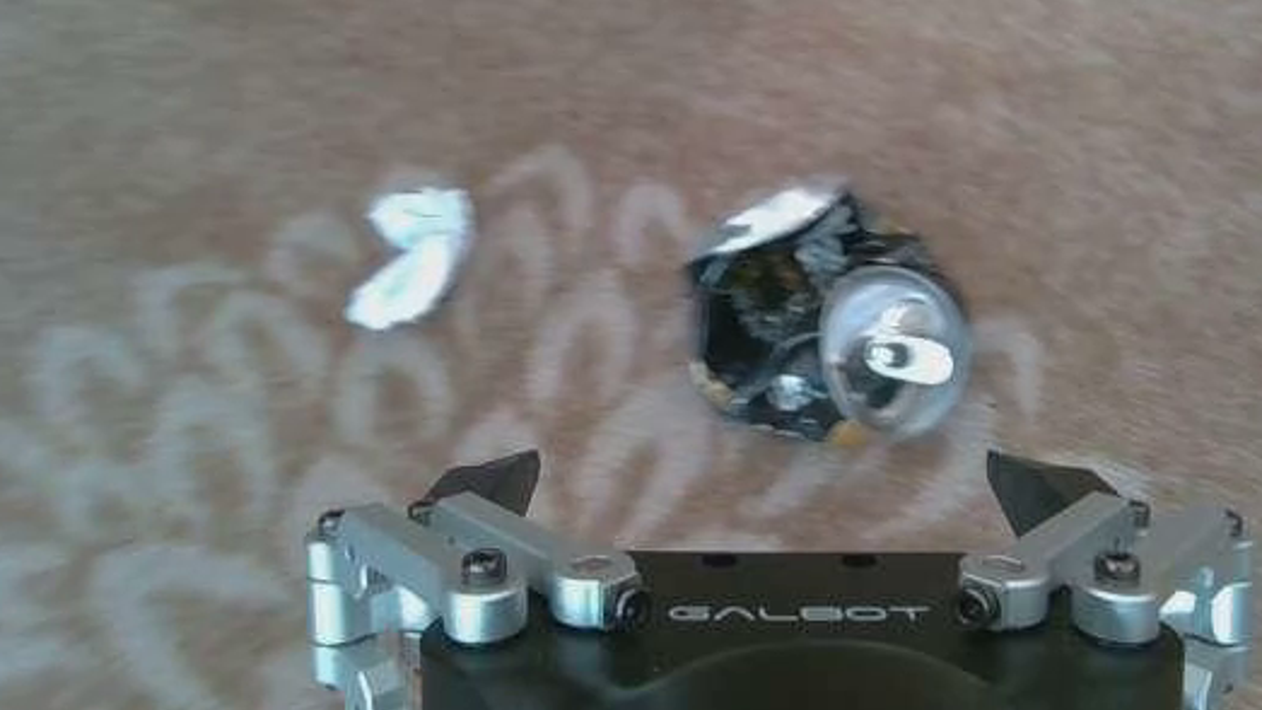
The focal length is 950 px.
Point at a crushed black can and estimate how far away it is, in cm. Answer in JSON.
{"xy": [836, 336], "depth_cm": 30.1}
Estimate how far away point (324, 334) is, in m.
0.343
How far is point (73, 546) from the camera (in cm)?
29.9
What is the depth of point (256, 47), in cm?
42.7
